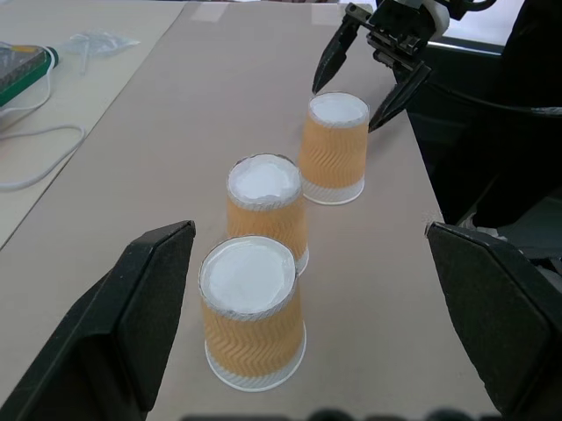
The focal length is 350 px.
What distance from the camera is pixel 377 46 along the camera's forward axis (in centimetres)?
34.0

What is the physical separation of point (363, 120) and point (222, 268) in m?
0.18

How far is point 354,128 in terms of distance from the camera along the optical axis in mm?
285

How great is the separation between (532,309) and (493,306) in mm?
11

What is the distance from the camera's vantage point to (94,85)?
479 mm

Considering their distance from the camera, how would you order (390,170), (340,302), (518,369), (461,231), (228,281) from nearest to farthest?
(518,369), (461,231), (228,281), (340,302), (390,170)

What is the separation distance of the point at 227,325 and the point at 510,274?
0.427 feet

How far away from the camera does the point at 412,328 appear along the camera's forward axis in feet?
0.80

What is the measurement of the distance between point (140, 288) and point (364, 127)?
0.859ft

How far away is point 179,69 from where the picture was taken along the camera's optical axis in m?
0.51

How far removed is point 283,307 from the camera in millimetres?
167

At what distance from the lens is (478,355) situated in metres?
0.08

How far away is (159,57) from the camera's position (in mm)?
540

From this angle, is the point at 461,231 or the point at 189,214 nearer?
the point at 461,231

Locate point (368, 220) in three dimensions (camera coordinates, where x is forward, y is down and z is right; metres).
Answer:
(0.315, 0.008, 0.079)

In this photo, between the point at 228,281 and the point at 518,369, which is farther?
the point at 228,281

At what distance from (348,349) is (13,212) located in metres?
0.32

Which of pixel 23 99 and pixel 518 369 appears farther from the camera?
pixel 23 99

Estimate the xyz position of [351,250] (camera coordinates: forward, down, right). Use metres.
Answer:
(0.293, 0.033, 0.059)

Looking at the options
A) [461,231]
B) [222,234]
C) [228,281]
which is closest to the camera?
[461,231]

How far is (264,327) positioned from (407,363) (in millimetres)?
118

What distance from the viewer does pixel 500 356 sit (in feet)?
0.23

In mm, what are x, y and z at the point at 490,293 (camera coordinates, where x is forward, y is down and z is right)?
(73, 18, 45)
